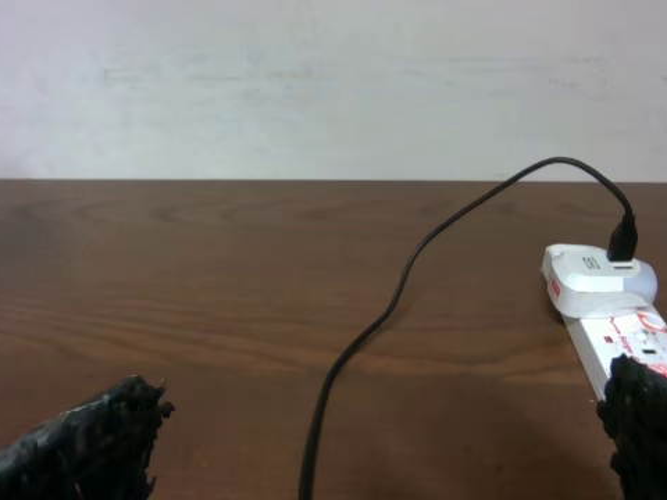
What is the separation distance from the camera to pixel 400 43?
0.525 metres

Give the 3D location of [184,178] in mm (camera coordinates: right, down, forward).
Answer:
(-213, -103, 665)

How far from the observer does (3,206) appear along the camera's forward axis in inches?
25.04

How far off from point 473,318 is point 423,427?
4.43 inches

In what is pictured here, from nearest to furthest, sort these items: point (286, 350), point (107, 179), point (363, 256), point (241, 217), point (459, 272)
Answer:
point (286, 350), point (459, 272), point (363, 256), point (241, 217), point (107, 179)

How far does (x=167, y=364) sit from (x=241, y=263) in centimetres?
13.9

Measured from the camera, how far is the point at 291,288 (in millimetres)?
417

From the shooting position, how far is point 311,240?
0.489m

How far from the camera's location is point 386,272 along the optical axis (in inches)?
16.76

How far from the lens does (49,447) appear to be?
0.072 metres

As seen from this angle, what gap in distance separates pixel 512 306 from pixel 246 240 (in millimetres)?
283

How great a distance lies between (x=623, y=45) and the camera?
1.590ft

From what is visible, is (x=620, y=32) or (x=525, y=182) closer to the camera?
(x=620, y=32)

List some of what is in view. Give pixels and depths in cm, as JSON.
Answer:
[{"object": "pale wall", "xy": [371, 84], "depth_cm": 55.4}]

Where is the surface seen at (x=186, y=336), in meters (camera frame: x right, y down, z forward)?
(-0.117, 0.070, 0.374)

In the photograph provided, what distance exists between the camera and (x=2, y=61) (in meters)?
0.621

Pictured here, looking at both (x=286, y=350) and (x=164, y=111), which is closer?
(x=286, y=350)

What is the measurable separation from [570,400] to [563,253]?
10.8 centimetres
